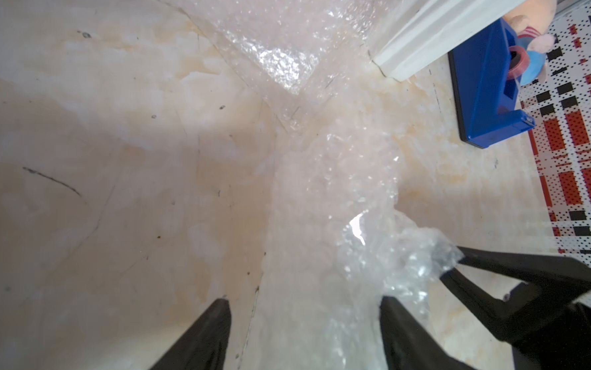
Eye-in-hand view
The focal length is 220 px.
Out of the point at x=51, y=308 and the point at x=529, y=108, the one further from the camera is the point at x=529, y=108.
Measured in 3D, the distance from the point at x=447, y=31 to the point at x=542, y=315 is 8.4 inches.
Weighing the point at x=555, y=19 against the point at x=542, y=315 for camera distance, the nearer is the point at x=542, y=315.
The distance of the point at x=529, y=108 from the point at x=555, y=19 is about 7.1 inches.
